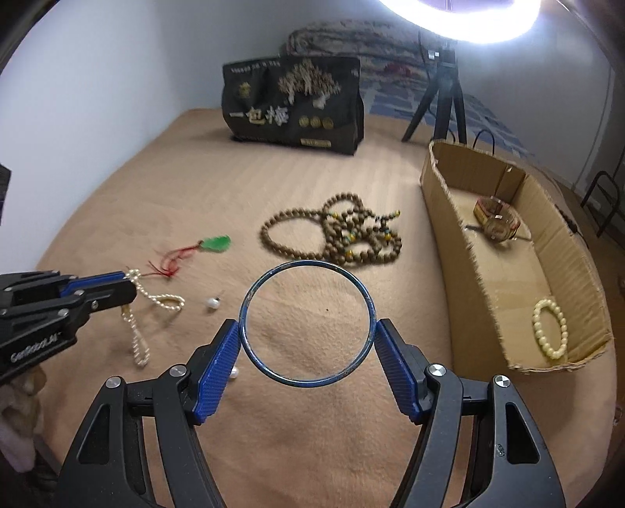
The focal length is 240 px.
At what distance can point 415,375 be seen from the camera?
7.0cm

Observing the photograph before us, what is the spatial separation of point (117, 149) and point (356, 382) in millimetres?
611

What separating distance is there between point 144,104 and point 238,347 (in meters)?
0.615

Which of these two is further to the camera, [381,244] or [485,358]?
[381,244]

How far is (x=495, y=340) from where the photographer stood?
0.093 m

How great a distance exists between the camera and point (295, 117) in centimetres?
31.7

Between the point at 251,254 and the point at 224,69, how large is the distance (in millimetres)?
340

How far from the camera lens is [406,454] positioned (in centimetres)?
10.9

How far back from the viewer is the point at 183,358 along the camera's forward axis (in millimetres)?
159

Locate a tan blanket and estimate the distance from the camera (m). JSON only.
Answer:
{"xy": [320, 430], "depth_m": 0.127}

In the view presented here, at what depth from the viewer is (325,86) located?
0.899 feet

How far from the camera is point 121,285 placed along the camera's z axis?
0.131 metres

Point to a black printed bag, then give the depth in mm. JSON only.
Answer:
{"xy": [293, 106], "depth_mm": 309}

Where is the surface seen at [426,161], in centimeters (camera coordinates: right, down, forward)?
(13.6, -11.1, 23.4)

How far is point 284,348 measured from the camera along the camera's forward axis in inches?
6.43

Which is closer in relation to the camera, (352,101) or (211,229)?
(211,229)

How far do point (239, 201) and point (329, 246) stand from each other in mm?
128

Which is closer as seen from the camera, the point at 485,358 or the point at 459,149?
the point at 485,358

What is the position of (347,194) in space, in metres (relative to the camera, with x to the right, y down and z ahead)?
(0.045, -0.073, 0.259)
